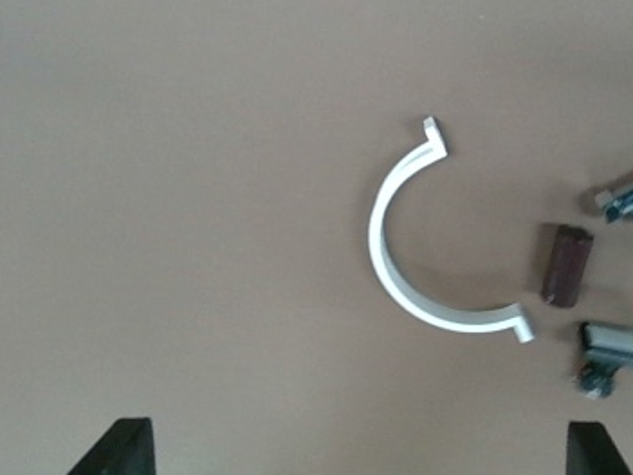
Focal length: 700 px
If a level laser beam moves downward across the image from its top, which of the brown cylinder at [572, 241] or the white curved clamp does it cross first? The brown cylinder.
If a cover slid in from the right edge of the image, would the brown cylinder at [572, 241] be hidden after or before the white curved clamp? Before.
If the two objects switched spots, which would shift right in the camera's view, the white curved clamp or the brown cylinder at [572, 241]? The white curved clamp.
